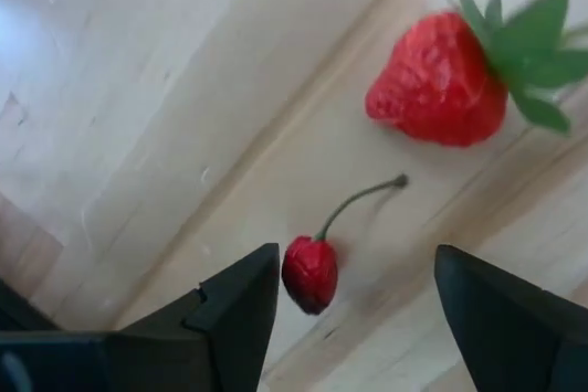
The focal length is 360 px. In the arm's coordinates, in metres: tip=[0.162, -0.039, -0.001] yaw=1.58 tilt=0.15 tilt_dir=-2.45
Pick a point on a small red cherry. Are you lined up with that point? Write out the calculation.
Small red cherry: at (310, 273)
Going straight down, the gripper lands at: (359, 249)
Offset right in the picture ≈ -0.014 m
Offset up in the picture ≈ 0.001 m
Picture right, in the arm's axes = (cos(yaw), sin(yaw)) = (cos(1.58), sin(1.58)) = (-0.009, 1.000)
Picture up, in the arm's axes = (-sin(yaw), cos(yaw)) = (-1.000, -0.009)
Move = offset right × picture right + offset up × picture up = -0.014 × (-0.009, 1.000) + 0.001 × (-1.000, -0.009) = (-0.001, -0.014) m
Target = tip + move = (0.162, -0.039) + (-0.001, -0.014) = (0.161, -0.053) m
Length of the move = √((-0.001)² + (-0.014)²) = 0.014 m
Lined up (within 0.02 m)? 0.014 < 0.02, so yes
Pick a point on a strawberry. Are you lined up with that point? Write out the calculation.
Strawberry: at (444, 77)
Going straight down, the gripper lands at: (359, 249)
Offset right in the picture ≈ 0.017 m
Offset up in the picture ≈ 0.052 m
Picture right, in the arm's axes = (cos(yaw), sin(yaw)) = (cos(1.58), sin(1.58)) = (-0.009, 1.000)
Picture up, in the arm's axes = (-sin(yaw), cos(yaw)) = (-1.000, -0.009)
Move = offset right × picture right + offset up × picture up = 0.017 × (-0.009, 1.000) + 0.052 × (-1.000, -0.009) = (-0.052, 0.017) m
Target = tip + move = (0.162, -0.039) + (-0.052, 0.017) = (0.110, -0.022) m
Length of the move = √((-0.052)² + 0.017²) = 0.055 m
Lined up (within 0.02 m)? 0.055 ≥ 0.02, so no
